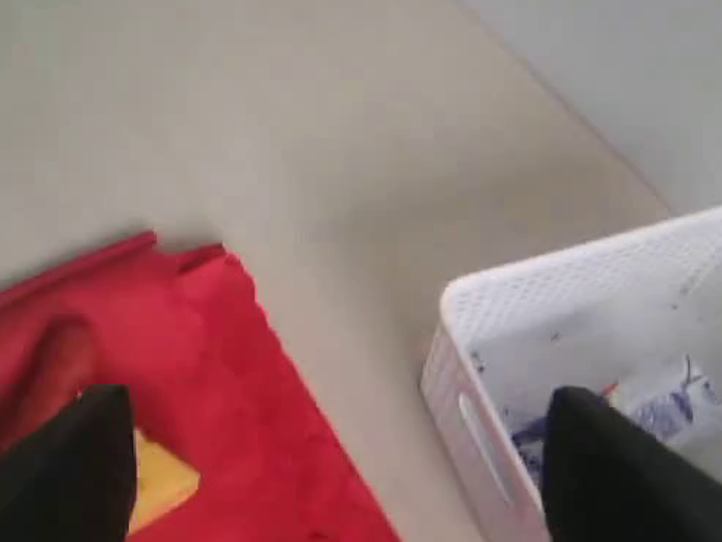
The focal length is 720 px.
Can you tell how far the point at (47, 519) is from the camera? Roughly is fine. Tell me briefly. Along the camera's viewing axis, the point at (47, 519) is 9 centimetres out.
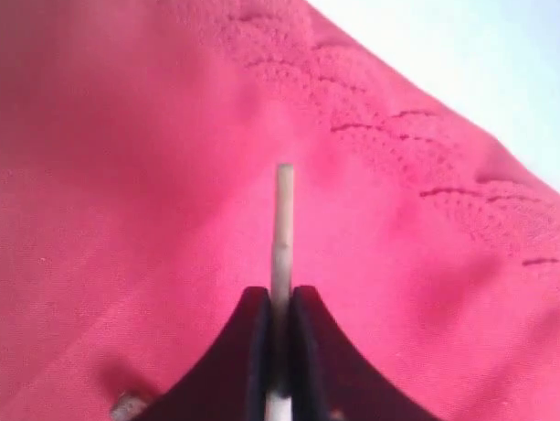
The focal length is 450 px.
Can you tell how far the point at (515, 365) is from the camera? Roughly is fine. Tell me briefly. Along the camera's viewing axis, the point at (515, 365) is 15 centimetres out.
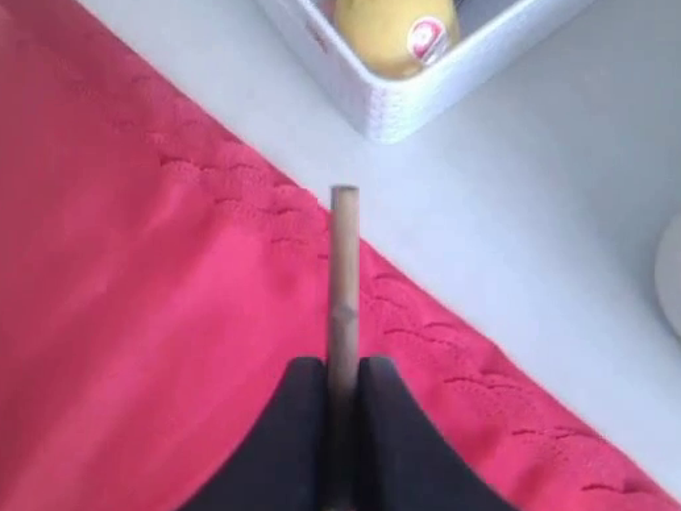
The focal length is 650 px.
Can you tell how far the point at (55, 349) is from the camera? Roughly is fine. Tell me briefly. Along the camera's viewing axis, the point at (55, 349) is 32 centimetres out.
